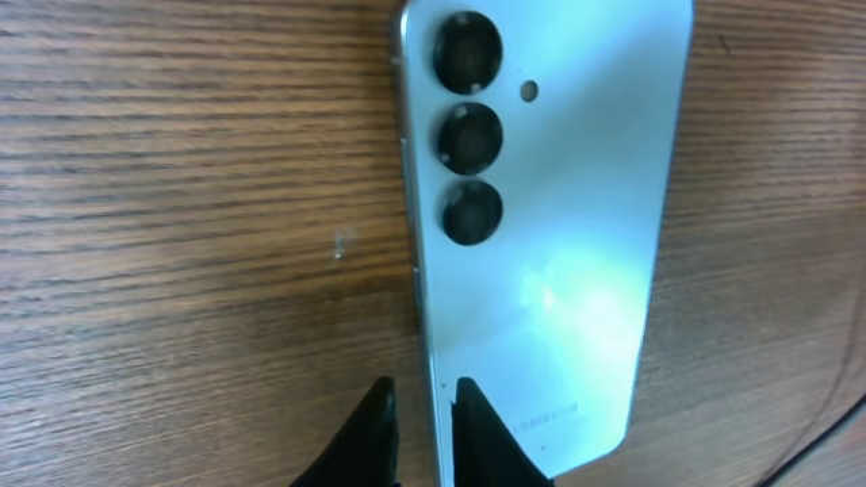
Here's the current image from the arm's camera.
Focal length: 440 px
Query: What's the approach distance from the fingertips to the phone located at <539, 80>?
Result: Roughly 2.5 centimeters.
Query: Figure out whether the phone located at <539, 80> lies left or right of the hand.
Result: That's right.
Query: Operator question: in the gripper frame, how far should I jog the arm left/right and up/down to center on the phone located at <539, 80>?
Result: You'd move 2.3 centimeters to the right and 6.3 centimeters up.
